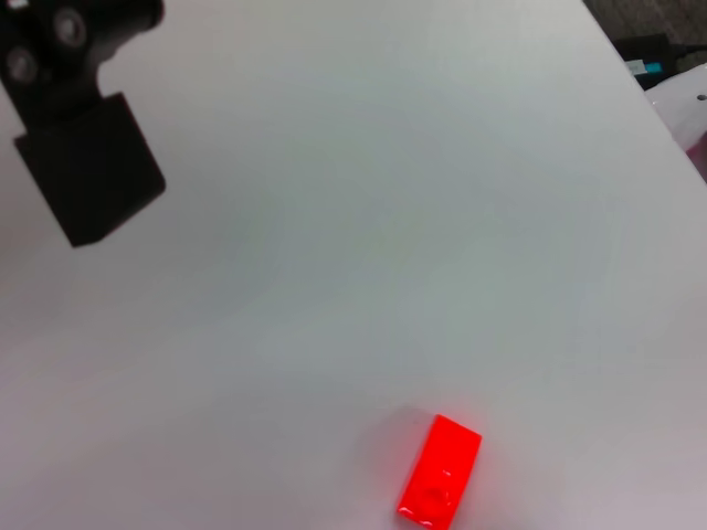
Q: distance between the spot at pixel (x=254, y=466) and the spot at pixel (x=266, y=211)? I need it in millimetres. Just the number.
85
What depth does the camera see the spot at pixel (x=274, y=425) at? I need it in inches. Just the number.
8.5
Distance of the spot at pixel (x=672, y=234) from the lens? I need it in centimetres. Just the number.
22.7
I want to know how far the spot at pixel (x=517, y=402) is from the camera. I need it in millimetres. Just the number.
215
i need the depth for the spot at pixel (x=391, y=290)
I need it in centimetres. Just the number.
22.5
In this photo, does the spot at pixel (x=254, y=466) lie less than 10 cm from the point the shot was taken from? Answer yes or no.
No
